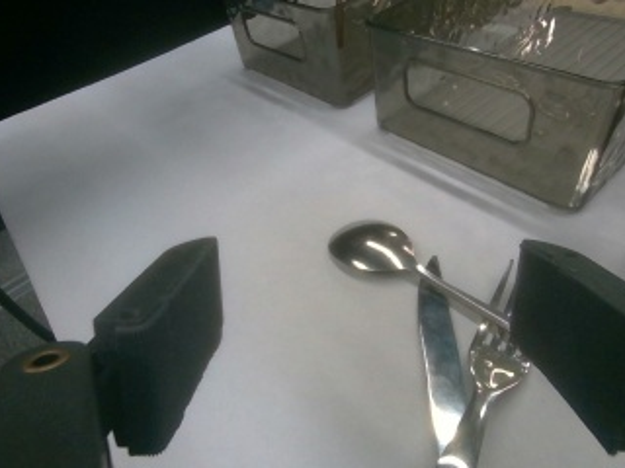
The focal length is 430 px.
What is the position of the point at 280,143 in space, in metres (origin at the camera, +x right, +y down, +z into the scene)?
(-0.024, -0.068, 0.322)

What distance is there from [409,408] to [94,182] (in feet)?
0.911

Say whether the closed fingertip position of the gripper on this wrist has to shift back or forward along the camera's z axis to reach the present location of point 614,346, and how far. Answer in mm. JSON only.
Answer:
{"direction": "back", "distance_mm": 45}

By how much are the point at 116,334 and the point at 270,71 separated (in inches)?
14.29

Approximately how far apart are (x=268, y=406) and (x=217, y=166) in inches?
7.35

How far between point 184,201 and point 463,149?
0.605ft

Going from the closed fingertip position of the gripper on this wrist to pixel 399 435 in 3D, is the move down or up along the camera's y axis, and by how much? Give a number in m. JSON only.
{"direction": "down", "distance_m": 0.073}

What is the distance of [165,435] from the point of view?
0.070 meters

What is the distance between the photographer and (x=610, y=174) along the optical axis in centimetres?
22.9

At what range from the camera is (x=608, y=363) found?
69mm

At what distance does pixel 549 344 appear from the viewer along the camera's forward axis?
0.276 feet

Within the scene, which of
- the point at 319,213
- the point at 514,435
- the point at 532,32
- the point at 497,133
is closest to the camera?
the point at 514,435

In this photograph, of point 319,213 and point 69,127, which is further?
point 69,127

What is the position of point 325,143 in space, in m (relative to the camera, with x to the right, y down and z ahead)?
(0.010, -0.067, 0.312)

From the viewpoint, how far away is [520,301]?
0.094 meters

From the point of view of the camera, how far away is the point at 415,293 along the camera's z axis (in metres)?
0.209

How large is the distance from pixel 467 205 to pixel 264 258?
121 mm

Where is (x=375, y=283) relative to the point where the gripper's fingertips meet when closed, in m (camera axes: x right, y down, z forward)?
(0.020, 0.019, 0.105)

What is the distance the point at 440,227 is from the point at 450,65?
0.088 metres

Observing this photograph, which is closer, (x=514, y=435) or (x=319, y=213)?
(x=514, y=435)

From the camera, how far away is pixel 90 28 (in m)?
0.943

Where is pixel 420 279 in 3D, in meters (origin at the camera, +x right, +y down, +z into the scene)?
(0.055, 0.023, 0.213)

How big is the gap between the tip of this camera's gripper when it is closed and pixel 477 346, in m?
0.101

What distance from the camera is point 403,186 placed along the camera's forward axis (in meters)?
0.265

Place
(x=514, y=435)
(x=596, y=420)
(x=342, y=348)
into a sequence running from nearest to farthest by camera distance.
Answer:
(x=596, y=420) < (x=514, y=435) < (x=342, y=348)

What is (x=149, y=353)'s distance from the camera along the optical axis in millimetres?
65

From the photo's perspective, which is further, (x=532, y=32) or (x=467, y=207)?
(x=532, y=32)
